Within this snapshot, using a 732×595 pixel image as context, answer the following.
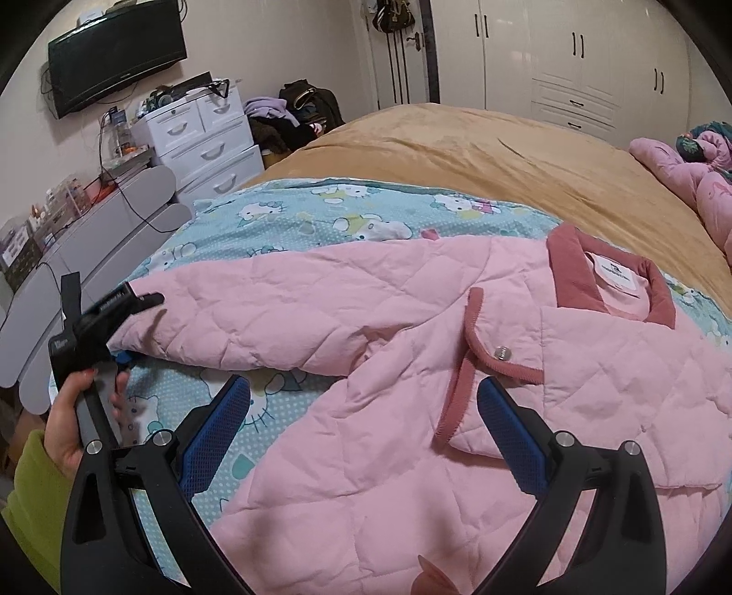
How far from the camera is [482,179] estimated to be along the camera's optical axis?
496 mm

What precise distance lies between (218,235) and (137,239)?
0.756m

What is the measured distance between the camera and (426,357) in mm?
233

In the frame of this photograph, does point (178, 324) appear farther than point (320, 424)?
Yes

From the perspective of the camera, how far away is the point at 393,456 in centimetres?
18.1

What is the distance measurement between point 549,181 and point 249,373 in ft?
2.265

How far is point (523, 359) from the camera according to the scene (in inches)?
7.76

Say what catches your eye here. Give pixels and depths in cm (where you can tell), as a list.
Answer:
- snap button (501, 353): 20.5 cm
- grey cabinet (91, 247)
- wall TV (114, 54)
- blue cartoon-print sheet (320, 215): 45.3 cm
- dark pink collar (576, 274): 25.7 cm
- pink quilted jacket (412, 375): 22.4 cm

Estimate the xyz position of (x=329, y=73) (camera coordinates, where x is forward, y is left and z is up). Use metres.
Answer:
(2.000, 0.330, 2.169)

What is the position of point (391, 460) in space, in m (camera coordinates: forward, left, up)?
(0.179, -0.020, -0.115)

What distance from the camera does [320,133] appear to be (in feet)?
5.082

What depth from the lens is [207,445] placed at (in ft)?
0.235

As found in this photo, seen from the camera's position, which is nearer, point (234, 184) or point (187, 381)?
point (187, 381)

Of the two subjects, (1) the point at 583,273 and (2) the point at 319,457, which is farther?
(1) the point at 583,273

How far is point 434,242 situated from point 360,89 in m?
3.174

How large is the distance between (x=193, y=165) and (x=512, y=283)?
136.4cm

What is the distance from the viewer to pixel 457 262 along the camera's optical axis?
303 millimetres

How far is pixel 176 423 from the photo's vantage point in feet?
0.745
